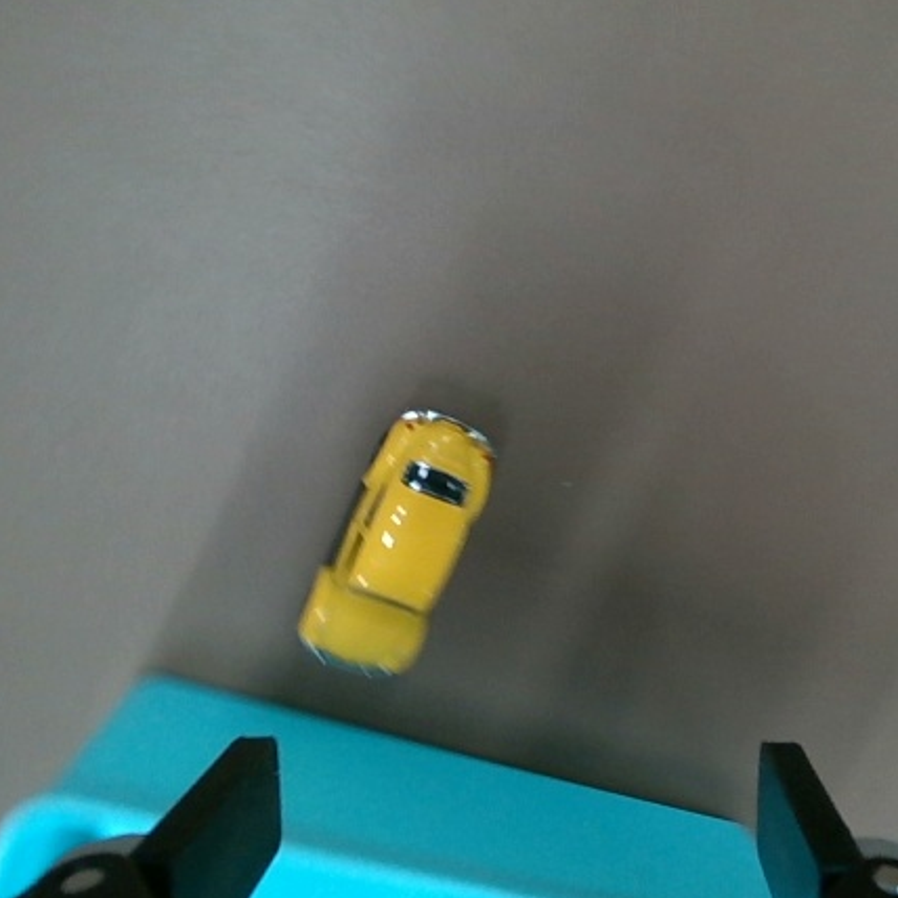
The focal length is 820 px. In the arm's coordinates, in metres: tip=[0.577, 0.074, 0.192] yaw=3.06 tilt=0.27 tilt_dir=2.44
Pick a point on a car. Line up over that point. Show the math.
Car: pixel (424, 487)
Spot straight below the gripper: (459, 532)
Gap right in the image: about -0.012 m
Gap up in the image: about 0.018 m
Image right, in the arm's axes = (cos(yaw), sin(yaw)) = (cos(3.06), sin(3.06)) = (-0.997, 0.082)
Image up, in the arm's axes = (-sin(yaw), cos(yaw)) = (-0.082, -0.997)
Move = gap right * image right + gap up * image up = -0.012 * (-0.997, 0.082) + 0.018 * (-0.082, -0.997) = (0.010, -0.019) m
Goal = tip + move = (0.577, 0.074) + (0.010, -0.019) = (0.587, 0.055) m
Distance to move = sqrt(0.010^2 + (-0.019)^2) = 0.021 m
Lined up before the move (within 0.02 m)? 0.021 >= 0.02, so no
